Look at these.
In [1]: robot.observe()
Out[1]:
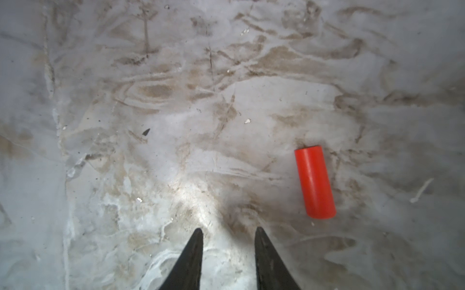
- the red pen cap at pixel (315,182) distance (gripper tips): 61 mm
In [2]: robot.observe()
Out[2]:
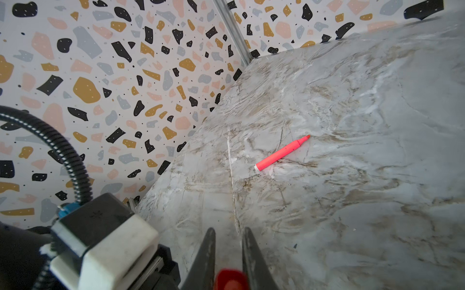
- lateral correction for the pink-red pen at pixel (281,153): right
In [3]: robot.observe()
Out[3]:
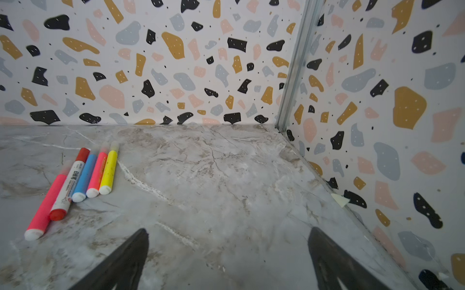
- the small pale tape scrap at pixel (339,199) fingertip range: 298 mm
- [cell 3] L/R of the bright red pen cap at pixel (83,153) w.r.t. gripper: left
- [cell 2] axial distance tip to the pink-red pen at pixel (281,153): 220 mm
